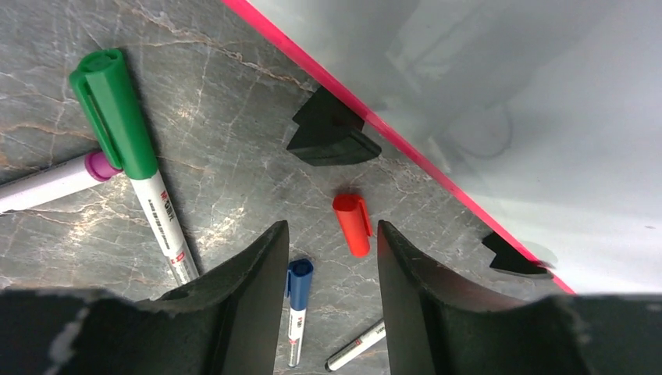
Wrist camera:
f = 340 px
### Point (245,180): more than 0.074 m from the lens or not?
Yes.

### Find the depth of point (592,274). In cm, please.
17.1 cm.

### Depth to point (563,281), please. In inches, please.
8.0 in.

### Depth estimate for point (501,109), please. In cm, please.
7.6 cm.

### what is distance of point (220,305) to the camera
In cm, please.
6.9 cm.

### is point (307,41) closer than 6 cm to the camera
No.

